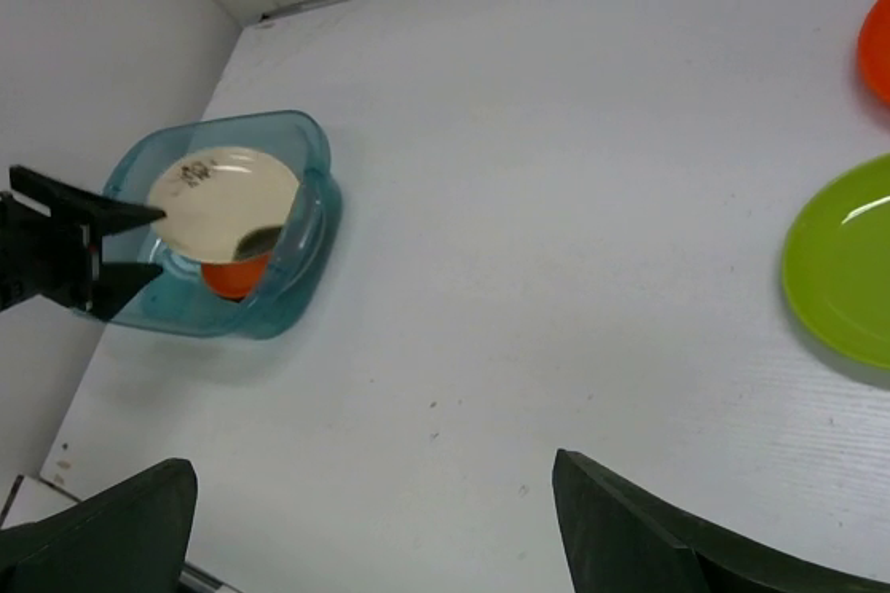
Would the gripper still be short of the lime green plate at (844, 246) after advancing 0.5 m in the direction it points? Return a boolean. False
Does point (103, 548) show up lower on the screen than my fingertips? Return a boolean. True
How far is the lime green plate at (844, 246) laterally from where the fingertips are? Right: 28.9 cm
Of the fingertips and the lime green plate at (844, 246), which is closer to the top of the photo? The lime green plate at (844, 246)
